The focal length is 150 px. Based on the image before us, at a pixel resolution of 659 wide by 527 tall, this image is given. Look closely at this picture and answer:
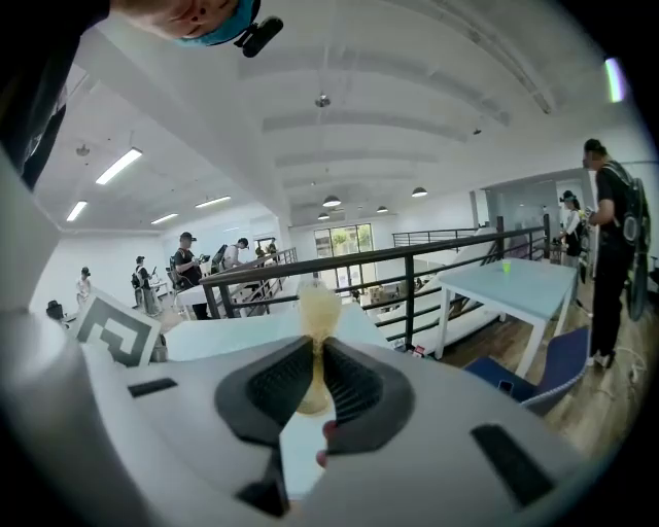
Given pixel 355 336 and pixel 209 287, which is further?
pixel 209 287

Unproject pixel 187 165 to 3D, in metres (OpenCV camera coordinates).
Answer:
(-3.037, -2.226, 2.549)

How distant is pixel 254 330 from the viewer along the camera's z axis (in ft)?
2.28

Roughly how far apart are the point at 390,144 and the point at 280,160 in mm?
2900

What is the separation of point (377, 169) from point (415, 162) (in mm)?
1291

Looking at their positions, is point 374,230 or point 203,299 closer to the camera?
point 203,299

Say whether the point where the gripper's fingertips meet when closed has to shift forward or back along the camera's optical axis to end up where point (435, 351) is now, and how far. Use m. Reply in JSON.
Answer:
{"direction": "forward", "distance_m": 0.946}

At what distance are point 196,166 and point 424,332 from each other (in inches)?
200.42

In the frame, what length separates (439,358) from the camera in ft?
3.39

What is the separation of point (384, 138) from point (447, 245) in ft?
11.64

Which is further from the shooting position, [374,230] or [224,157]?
[374,230]

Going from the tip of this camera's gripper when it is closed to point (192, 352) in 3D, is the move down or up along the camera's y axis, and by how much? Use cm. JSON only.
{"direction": "down", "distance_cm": 34.0}

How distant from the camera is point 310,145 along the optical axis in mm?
3150

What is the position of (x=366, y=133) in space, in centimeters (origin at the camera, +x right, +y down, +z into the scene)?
(102.6, -294.6, 287.6)

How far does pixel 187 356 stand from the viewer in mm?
474

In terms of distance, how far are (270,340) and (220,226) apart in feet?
17.25

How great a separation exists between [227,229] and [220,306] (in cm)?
442.8

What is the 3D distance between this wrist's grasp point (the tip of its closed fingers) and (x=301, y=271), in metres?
0.89

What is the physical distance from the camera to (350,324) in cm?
65.3

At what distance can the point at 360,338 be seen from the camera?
21.61 inches

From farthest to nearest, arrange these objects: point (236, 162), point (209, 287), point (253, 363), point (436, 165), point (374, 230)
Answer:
1. point (374, 230)
2. point (436, 165)
3. point (236, 162)
4. point (209, 287)
5. point (253, 363)

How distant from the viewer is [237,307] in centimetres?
101.5

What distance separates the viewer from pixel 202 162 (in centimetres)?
266.4

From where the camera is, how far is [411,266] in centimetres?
107.0

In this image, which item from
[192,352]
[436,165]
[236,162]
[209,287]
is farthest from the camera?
[436,165]

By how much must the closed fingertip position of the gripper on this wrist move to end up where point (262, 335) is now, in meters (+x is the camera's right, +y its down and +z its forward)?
(-0.263, 0.280, 0.546)

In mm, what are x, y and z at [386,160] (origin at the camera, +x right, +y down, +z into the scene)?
(1994, -3116, 4029)
